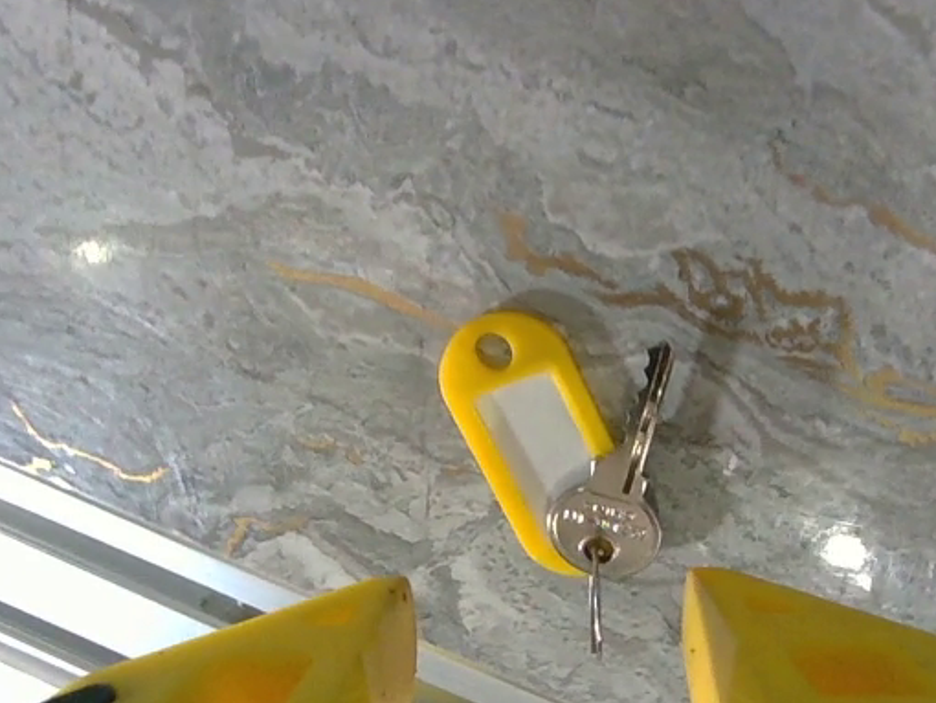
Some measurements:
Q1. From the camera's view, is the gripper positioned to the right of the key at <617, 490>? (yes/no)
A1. No

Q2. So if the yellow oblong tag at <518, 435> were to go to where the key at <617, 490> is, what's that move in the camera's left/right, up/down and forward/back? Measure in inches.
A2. 0.6 in to the right, 0.3 in down, 0.1 in back

